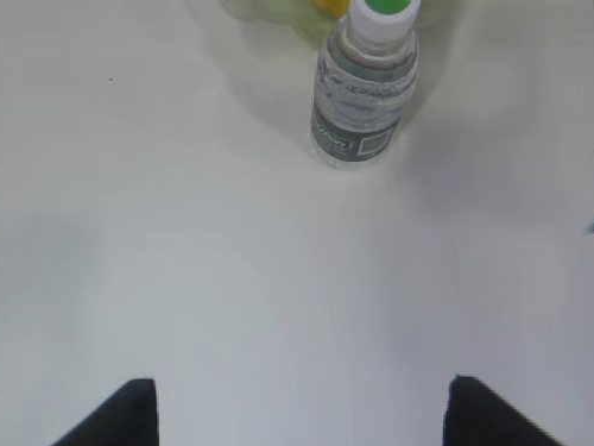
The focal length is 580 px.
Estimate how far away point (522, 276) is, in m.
0.430
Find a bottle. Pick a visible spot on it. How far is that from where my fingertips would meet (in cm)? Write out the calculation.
Where the fingertips would meet: pixel (301, 421), depth: about 12.0 cm
Bottle: pixel (366, 74), depth: about 31.4 cm
Forward = object depth - fingertip depth = 31.4 - 12.0 = 19.4 cm
Right of the fingertips: about 3.9 cm
Down from the fingertips: about -13.5 cm
Total distance = sqrt(forward^2 + right^2 + down^2) = sqrt(19.4^2 + 3.9^2 + (-13.5)^2) = 24.0 cm
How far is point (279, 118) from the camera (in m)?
0.453
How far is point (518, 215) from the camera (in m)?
0.438
